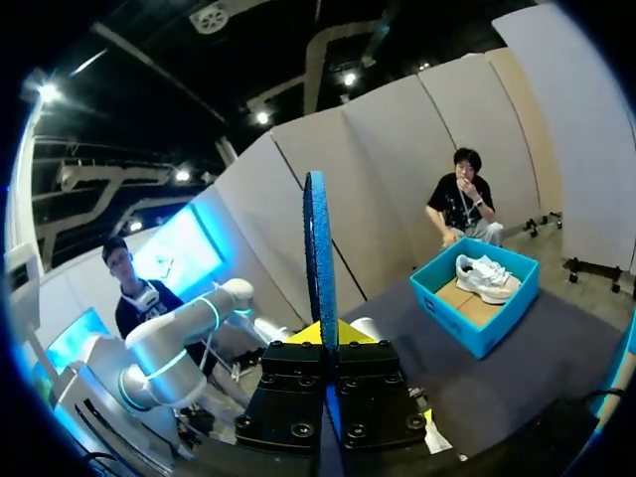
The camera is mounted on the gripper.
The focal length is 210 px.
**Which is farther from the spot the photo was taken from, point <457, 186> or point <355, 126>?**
point <355, 126>

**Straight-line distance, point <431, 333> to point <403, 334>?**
approximately 11 centimeters

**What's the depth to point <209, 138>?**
approximately 395 centimeters

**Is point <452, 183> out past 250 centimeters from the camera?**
nope

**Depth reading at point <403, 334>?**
approximately 67 centimeters

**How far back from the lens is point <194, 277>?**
approximately 169 centimeters

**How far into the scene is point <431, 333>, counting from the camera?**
approximately 60 centimeters

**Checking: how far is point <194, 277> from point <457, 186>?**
approximately 243 centimeters

